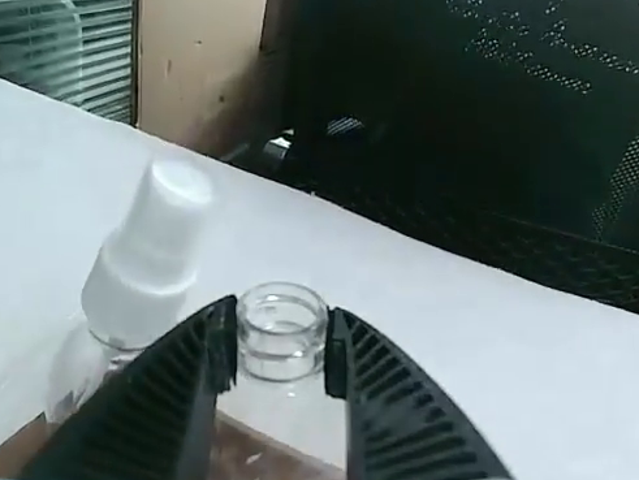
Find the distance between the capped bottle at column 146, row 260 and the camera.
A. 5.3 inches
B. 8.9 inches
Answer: A
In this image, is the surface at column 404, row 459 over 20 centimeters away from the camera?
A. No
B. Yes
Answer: A
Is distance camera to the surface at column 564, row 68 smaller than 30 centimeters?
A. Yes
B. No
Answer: B
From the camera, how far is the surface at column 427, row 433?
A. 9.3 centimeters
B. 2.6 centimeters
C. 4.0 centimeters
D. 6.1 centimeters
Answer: A
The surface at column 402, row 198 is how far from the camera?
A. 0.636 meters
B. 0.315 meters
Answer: A
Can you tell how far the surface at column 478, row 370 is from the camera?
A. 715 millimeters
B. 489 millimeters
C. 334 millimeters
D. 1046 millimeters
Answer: C
